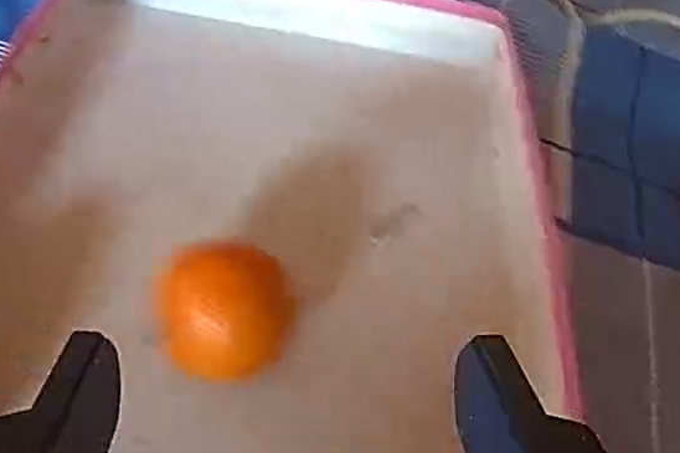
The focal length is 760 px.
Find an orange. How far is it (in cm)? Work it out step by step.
Pixel: (226, 308)
Opposite edges: (214, 241), (238, 382)
Apparent size = √((238 − 214)² + (382 − 241)²) = 143 px
True size ≈ 3.7 cm
Depth = focal length × true size / apparent size = 760 × 3.7 / 143 = 19.7 cm
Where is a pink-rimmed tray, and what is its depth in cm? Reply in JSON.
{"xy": [505, 80], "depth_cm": 29.3}
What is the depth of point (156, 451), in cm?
18.6
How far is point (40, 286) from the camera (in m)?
0.22
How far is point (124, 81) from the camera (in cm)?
29.6
